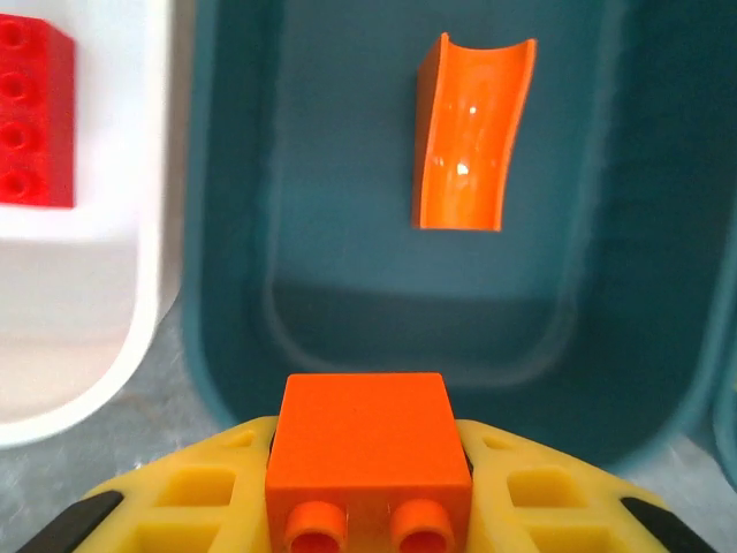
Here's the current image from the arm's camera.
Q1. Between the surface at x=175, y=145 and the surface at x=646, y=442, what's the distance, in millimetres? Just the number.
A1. 171

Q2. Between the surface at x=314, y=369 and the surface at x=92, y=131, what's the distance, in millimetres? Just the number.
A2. 129

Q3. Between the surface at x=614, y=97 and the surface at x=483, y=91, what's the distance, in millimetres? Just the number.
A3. 71

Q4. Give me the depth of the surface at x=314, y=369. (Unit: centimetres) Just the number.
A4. 19.3

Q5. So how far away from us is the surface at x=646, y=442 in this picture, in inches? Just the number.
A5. 5.8

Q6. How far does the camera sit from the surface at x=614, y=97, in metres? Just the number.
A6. 0.185

